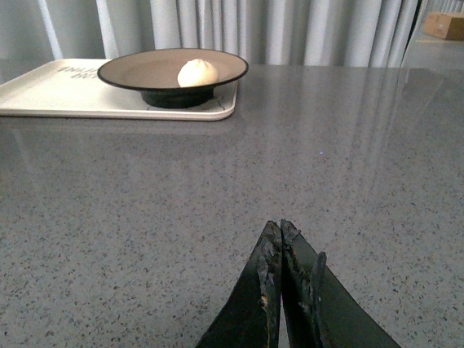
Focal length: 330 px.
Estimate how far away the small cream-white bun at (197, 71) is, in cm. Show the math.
Real span ~ 5.4 cm
Opposite edges: (178, 74), (216, 69)
Apparent span = sqrt((216 - 178)**2 + (74 - 69)**2) = 38 px
Distance = focal length * real span / apparent span = 330 * 5.4 / 38 = 46.9 cm
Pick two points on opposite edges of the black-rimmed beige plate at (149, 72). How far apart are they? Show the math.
Real span ~ 19.3 cm
Opposite edges: (99, 78), (239, 78)
Apparent span = 239 - 99 = 140 px
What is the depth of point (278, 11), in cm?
67.8
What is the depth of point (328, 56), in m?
0.73
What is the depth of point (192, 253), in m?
0.24
